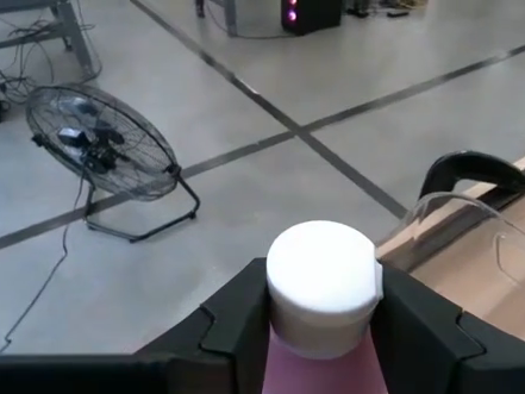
| the white cap measured width | 2.4 cm. |
| the tall pink bottle seen at (x=323, y=385) depth from viewpoint | 9.3 cm. |
